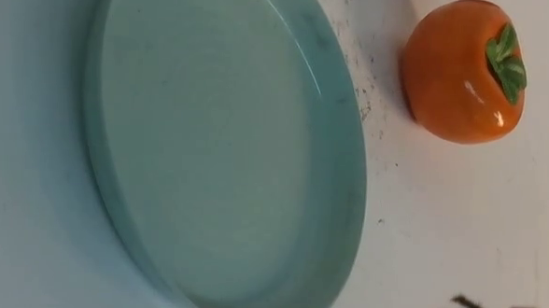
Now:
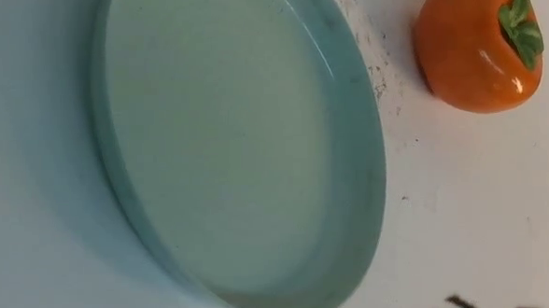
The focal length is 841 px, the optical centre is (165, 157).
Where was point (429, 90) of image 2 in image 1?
[412, 116]
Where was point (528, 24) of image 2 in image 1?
[513, 60]
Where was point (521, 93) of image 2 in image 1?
[502, 127]
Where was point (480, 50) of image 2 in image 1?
[465, 82]
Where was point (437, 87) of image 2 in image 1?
[420, 114]
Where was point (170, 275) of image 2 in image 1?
[148, 280]
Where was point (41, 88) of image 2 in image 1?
[34, 83]
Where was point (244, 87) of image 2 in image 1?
[233, 98]
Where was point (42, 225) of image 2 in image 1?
[25, 220]
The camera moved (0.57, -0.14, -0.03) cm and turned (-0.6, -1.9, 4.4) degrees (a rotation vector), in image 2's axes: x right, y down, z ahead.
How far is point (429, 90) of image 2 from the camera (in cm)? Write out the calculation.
In image 1: (412, 116)
Lens distortion: small
Without the rotation = (412, 116) rotated by (0.6, 1.9, -4.4) degrees = (438, 87)
Disparity in x = 438 - 429 = 9 px, too small to triangulate
Estimated depth ~ 49.5 cm
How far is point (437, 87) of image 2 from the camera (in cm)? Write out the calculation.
In image 1: (420, 114)
Lens distortion: small
Without the rotation = (420, 114) rotated by (0.6, 1.9, -4.4) degrees = (446, 84)
Disparity in x = 446 - 437 = 9 px, too small to triangulate
Estimated depth ~ 48.7 cm
